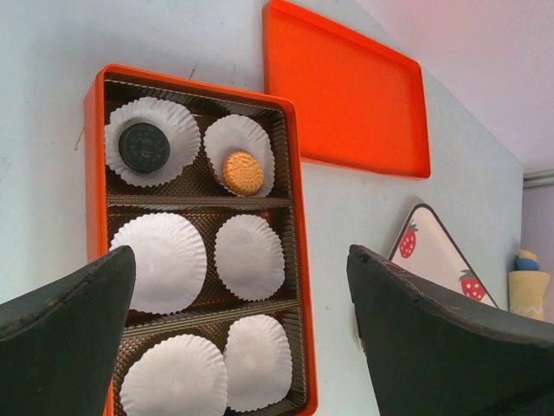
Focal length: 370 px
Question: how much to nudge the hand left or right for the dark cookie
Measure in cm.
Answer: 9cm left

Question: how much to nudge the hand left or right for the orange box at (136, 78)
Measure in cm.
Answer: 9cm left

Question: Given the gripper's current pointing direction, how far ahead of the fingertips is the orange box at (136, 78), in cm?
Answer: 20cm

Question: How far must I push the gripper forward so the fingertips line up with the dark cookie, in cm?
Answer: 18cm

